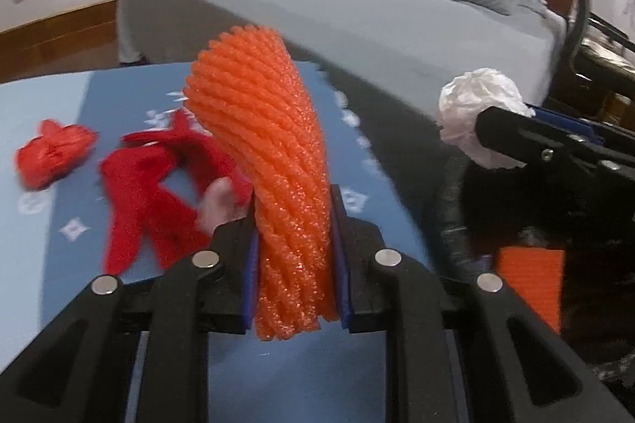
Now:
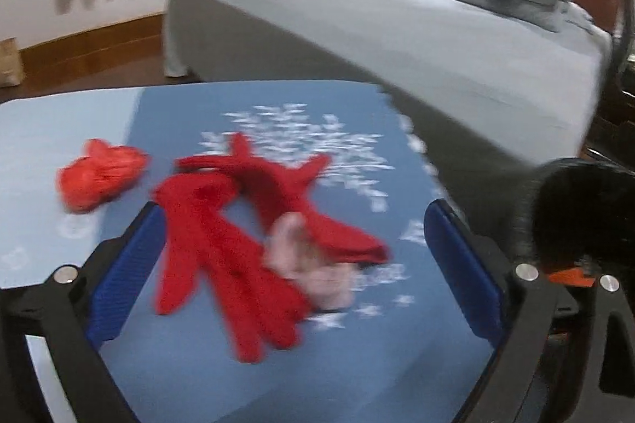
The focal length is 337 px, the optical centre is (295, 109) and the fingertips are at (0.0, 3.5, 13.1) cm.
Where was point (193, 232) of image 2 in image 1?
[135, 201]
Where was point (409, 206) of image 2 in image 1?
[340, 175]
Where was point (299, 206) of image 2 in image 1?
[229, 173]
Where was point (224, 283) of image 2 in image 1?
[163, 246]
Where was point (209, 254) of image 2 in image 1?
[150, 221]
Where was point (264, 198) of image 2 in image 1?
[199, 168]
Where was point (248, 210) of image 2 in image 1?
[185, 179]
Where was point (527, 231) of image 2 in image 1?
[457, 202]
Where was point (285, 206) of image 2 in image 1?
[217, 173]
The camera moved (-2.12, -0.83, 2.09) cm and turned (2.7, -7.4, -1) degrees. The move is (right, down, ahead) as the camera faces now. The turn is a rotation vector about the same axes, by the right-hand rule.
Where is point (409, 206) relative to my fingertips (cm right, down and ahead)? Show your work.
Match in image 1: (340, 175)
Lens distortion: too large to triangulate
Depth ~ 27.9 cm
Right of the camera ~ 10.2 cm
Down from the camera ~ 8.7 cm
Offset = (right, down, depth) - fingertips = (10.2, 8.7, 27.9) - (0.0, 3.5, 13.1) = (10.2, 5.2, 14.8) cm
If I closed now, would that point be between the fingertips? no
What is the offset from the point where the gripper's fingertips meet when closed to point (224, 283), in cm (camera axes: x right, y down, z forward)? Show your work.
Match in image 1: (163, 246)
Lens distortion: too large to triangulate
Depth ~ 19.7 cm
Right of the camera ~ -4.6 cm
Down from the camera ~ 11.4 cm
Offset = (right, down, depth) - fingertips = (-4.6, 11.4, 19.7) - (0.0, 3.5, 13.1) = (-4.6, 7.9, 6.6) cm
If I closed now, would that point be between the fingertips? no
